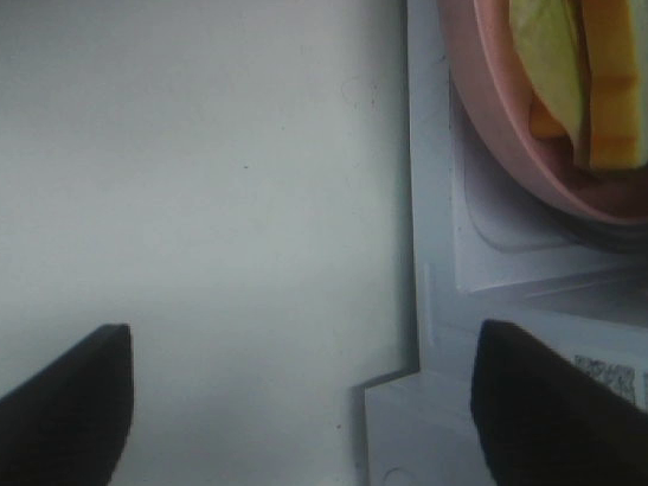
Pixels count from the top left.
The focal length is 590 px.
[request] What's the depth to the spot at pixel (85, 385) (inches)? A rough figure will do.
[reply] 4 inches
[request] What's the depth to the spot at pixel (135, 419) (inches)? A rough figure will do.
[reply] 10 inches
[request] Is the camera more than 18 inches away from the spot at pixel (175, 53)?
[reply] no
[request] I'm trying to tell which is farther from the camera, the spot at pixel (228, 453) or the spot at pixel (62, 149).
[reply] the spot at pixel (228, 453)
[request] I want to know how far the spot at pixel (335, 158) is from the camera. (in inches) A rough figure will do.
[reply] 11 inches
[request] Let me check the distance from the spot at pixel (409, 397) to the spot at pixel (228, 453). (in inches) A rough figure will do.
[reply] 3 inches
